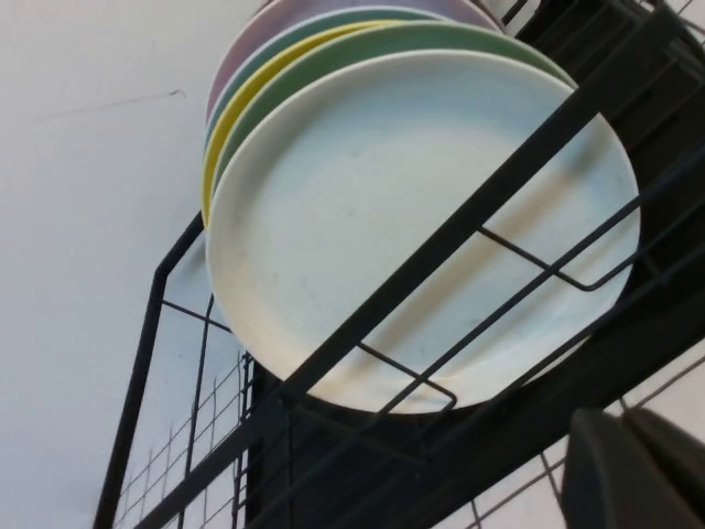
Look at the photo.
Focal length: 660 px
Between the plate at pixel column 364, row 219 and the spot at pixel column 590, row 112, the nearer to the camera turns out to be the spot at pixel column 590, row 112.
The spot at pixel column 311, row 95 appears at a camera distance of 24.0 centimetres.
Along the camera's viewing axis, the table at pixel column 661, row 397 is 25.8 centimetres out.
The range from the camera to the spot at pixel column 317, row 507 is 39.0 centimetres.
